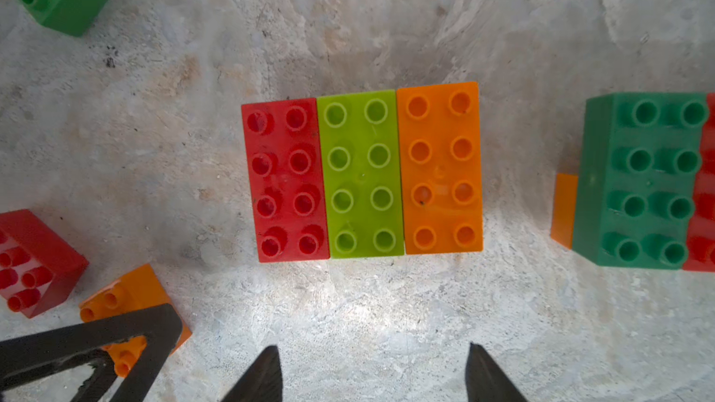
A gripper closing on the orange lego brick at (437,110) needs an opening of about 31 millimetres.
